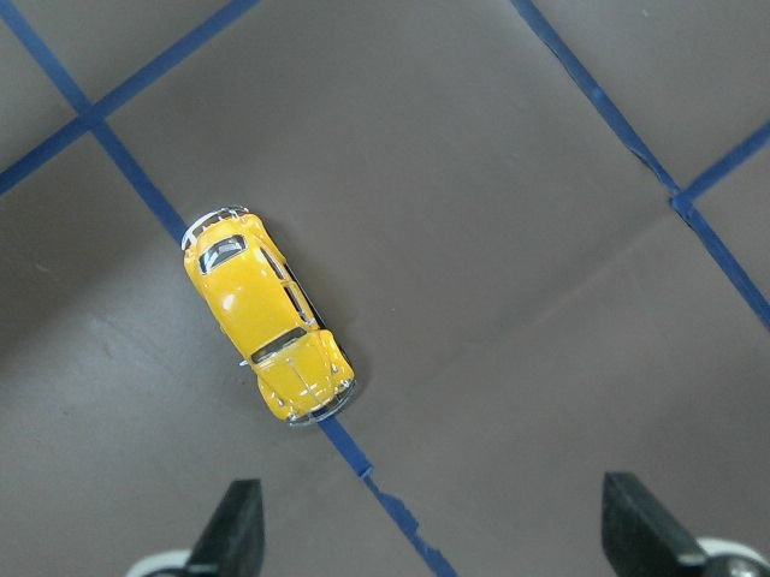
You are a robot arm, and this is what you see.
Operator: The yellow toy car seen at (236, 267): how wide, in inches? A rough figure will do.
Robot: Around 2 in.
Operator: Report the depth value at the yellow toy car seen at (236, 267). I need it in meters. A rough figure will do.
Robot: Around 0.28 m.
